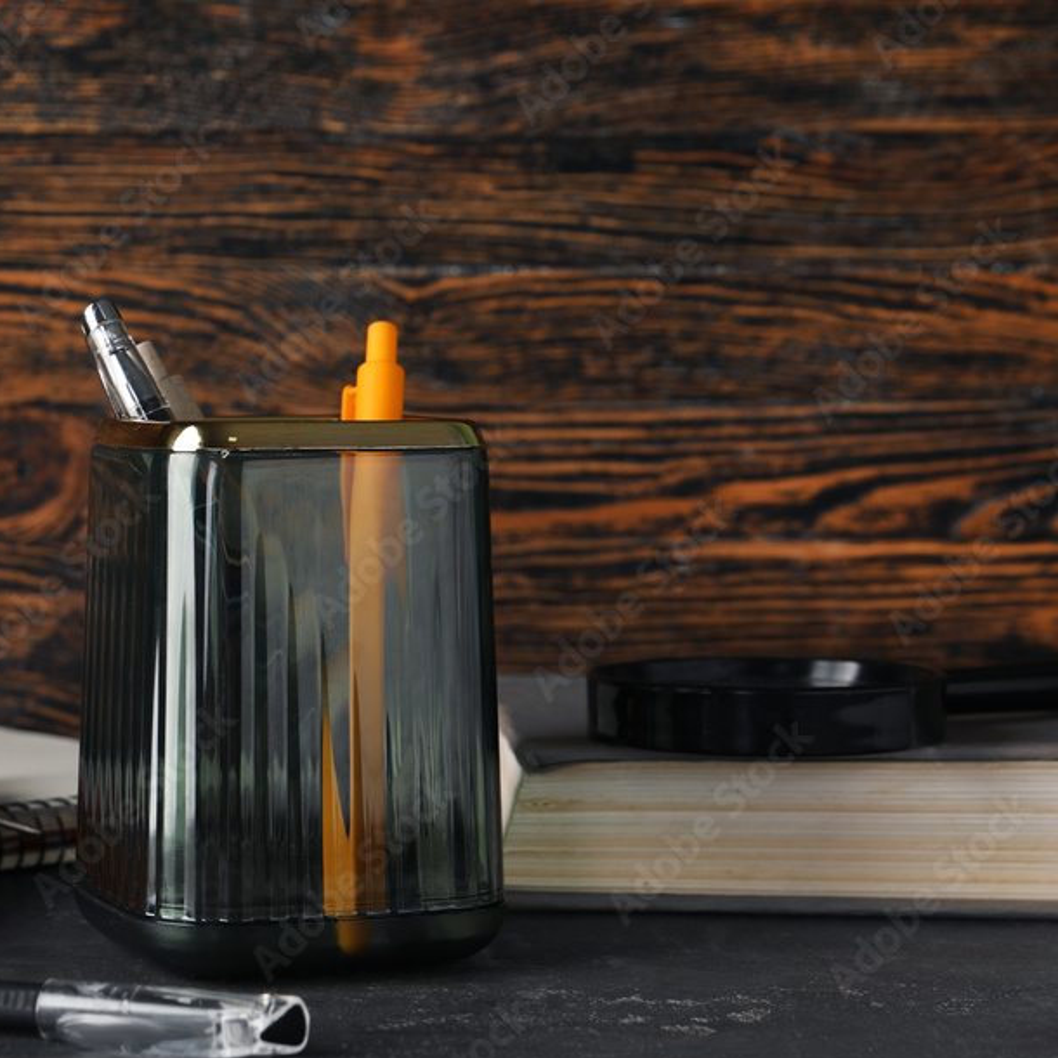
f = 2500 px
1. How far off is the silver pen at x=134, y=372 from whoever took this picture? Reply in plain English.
Estimated at 55.1 cm.
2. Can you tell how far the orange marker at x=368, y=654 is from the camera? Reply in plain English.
I'd say 52.7 cm.
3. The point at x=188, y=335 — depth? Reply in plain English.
I'd say 78.5 cm.
